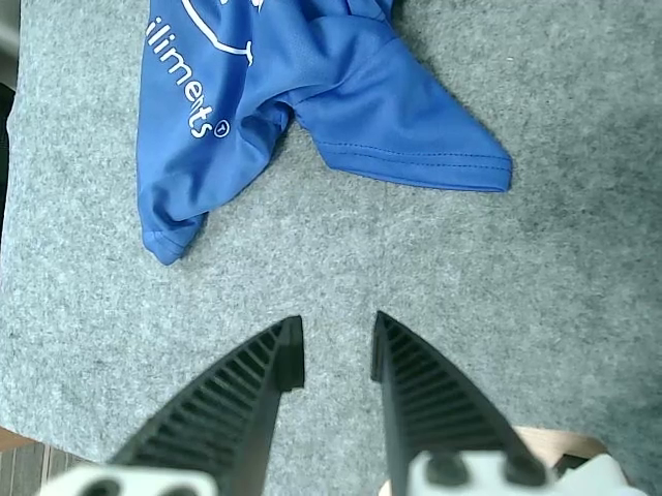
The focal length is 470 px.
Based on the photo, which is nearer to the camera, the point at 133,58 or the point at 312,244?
the point at 312,244

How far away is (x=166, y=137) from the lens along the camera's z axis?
314mm

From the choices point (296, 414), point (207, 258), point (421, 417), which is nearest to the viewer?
point (421, 417)

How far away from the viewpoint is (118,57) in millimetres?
376

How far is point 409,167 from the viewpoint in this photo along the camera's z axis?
0.857ft

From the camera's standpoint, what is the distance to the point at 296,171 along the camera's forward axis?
303 mm

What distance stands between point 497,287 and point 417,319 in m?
0.046

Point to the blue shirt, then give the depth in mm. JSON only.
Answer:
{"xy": [310, 93], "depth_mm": 255}

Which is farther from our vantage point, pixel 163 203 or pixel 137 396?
pixel 137 396

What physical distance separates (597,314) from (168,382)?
0.277m

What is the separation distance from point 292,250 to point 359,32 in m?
0.133

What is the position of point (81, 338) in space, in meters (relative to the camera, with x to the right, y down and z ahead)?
(-0.199, 0.072, 0.376)

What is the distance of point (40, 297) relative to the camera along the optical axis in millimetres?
399

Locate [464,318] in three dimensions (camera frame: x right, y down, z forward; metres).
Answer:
(0.074, 0.038, 0.253)

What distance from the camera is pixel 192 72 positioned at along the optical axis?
30.7cm

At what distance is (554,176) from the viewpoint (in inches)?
9.46

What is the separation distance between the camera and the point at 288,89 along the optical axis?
249 mm

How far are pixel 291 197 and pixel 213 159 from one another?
0.061 m
